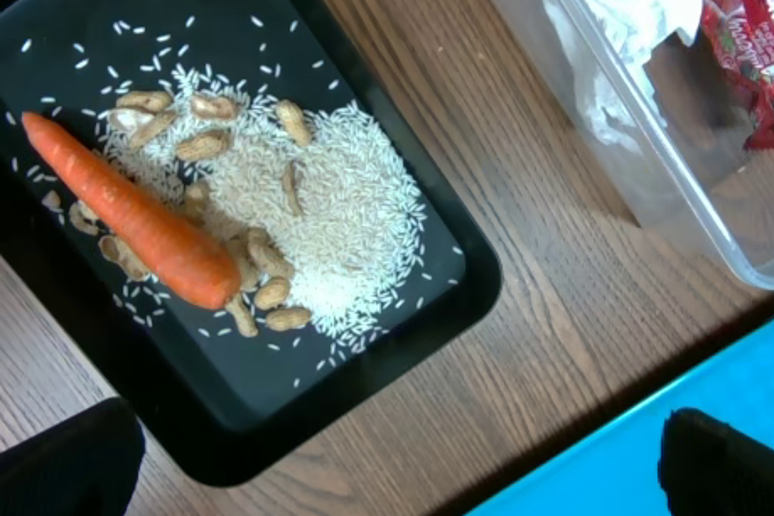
Which way is the red wrapper located at (741, 26) from the fingertips, left or right, and how far?
A: 0.157m to the right
B: 0.157m to the left
-> A
Compute the displacement from the fingertips to the black tray located at (223, 430) in the end-effector frame.
A: 0.101m to the left, 0.160m down and 0.156m forward
B: 0.101m to the right, 0.160m up and 0.156m forward
C: 0.101m to the right, 0.160m down and 0.156m forward
D: 0.101m to the left, 0.160m up and 0.156m forward
-> A
Operator question: is the carrot located at (186, 258) to the gripper's left in this view?
A: No
B: Yes
-> B
